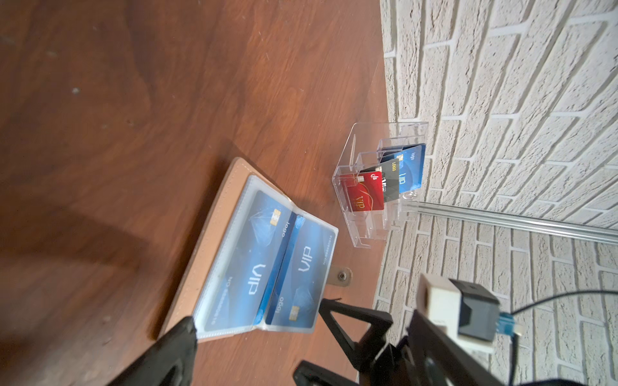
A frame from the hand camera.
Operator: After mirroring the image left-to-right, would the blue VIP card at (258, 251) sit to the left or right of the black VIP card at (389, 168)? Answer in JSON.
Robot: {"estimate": "right"}
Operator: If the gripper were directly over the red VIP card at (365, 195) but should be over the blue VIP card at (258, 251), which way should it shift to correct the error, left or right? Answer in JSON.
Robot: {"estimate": "left"}
